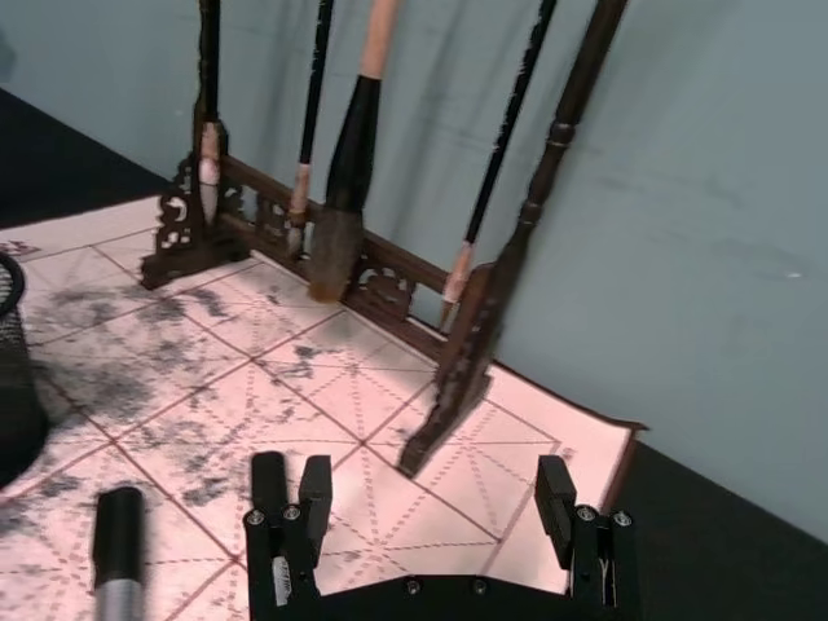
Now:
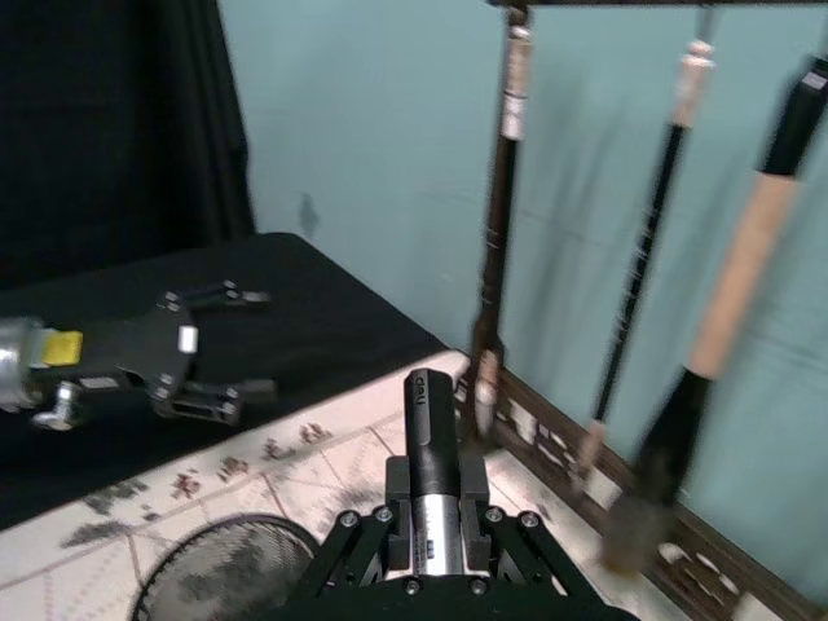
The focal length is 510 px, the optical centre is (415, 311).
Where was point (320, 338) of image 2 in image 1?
[22, 170]
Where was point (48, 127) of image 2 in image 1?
out of view
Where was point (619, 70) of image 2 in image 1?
out of view
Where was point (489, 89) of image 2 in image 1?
out of view
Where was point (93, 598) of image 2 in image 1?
out of view
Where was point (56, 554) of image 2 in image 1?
out of view
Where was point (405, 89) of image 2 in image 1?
out of view
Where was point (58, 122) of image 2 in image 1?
out of view
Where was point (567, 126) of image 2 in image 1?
out of view
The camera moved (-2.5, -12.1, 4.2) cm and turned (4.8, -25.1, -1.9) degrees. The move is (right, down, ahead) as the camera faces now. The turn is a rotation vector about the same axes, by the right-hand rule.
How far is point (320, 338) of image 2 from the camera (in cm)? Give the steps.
Same point in image 1: (22, 170)
Lens distortion: small
With the camera's turn undone = (22, 170) rotated by (-4.8, 25.1, 1.9) degrees = (308, 230)
Parallax in y = 230 - 338 = -108 px
Pixels from centre = 230 - 311 = -81 px
Depth = (focal length * move down - pixels from centre * move ahead) / parallax = (510 * (-12.1) - (-81) * 4.2) / (-108) = (-6171 - (-340.2)) / (-108) = -5830.8 / (-108) = 54.0 cm
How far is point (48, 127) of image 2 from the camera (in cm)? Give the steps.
Same point in image 1: out of view, so can't triangulate
Depth by eye ~ 76.5 cm
